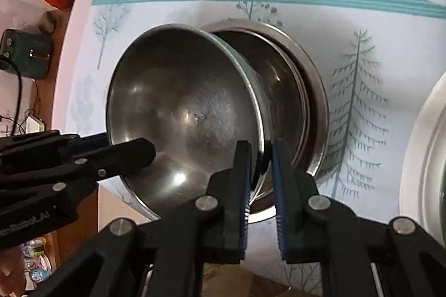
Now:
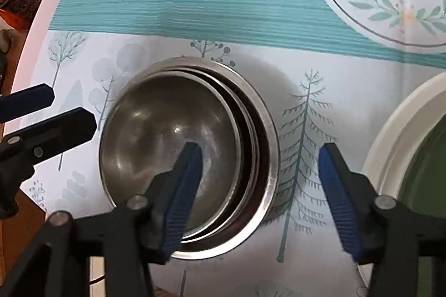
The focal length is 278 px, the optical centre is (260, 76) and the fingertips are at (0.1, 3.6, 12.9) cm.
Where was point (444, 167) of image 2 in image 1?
out of view
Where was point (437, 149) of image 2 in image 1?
out of view
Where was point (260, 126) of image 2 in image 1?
[310, 86]
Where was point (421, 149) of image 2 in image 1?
out of view
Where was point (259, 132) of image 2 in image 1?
[309, 92]
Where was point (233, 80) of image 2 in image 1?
[281, 41]
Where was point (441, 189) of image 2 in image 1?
out of view
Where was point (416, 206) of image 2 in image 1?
out of view
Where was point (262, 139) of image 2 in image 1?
[312, 100]
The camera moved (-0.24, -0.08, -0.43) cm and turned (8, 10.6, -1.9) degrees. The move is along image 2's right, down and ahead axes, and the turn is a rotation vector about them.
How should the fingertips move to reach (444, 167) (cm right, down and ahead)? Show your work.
In image 1: out of view, so can't triangulate
Estimated depth ≈ 15.4 cm
Right of the camera ≈ 12.8 cm
Down from the camera ≈ 6.3 cm
Offset = (right, down, depth) − fingertips = (12.8, 6.3, 15.4) − (0.1, 3.6, 12.9) = (12.7, 2.7, 2.5) cm
If I closed now, would that point be between the fingertips? no
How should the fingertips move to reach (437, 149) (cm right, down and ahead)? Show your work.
In image 1: out of view, so can't triangulate
Estimated depth ≈ 15.8 cm
Right of the camera ≈ 12.2 cm
Down from the camera ≈ 5.0 cm
Offset = (right, down, depth) − fingertips = (12.2, 5.0, 15.8) − (0.1, 3.6, 12.9) = (12.1, 1.4, 2.9) cm
If I closed now, would that point be between the fingertips? no
